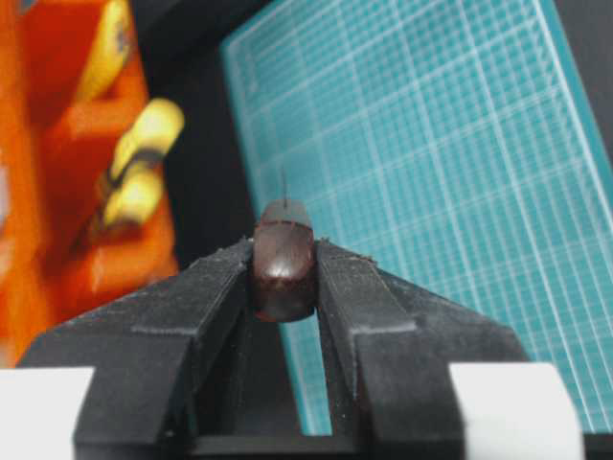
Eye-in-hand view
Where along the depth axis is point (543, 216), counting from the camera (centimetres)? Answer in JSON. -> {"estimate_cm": 41.0}
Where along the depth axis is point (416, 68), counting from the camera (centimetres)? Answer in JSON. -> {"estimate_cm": 48.1}
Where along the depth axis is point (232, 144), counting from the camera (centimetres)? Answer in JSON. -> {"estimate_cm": 61.5}
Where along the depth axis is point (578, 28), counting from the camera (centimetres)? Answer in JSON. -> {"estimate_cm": 40.1}
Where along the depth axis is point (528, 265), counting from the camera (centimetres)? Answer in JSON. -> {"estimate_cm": 41.5}
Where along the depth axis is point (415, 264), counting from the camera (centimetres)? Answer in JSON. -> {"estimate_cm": 47.3}
